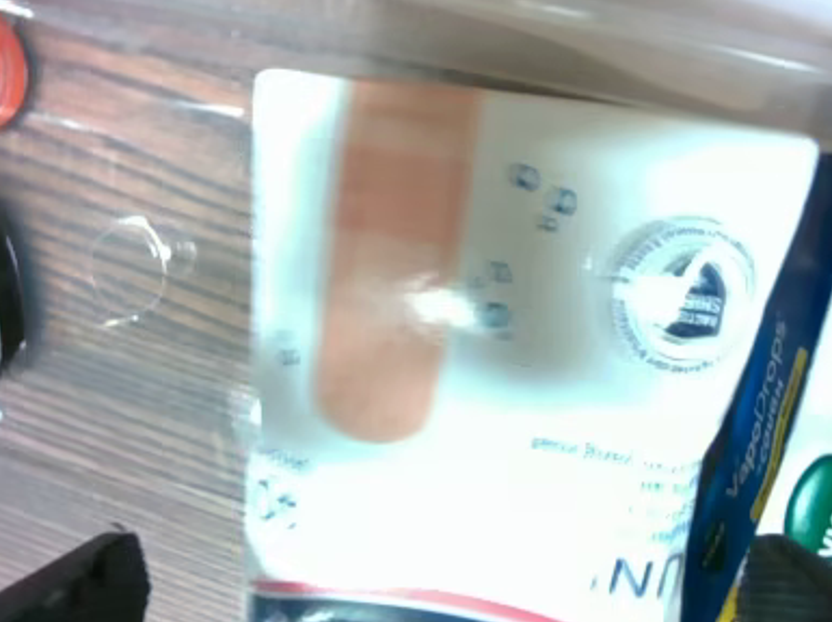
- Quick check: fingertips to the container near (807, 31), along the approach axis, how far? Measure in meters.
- 0.07 m in the pointing direction.
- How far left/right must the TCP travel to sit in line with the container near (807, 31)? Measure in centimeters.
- I'd say 7 cm to the right.
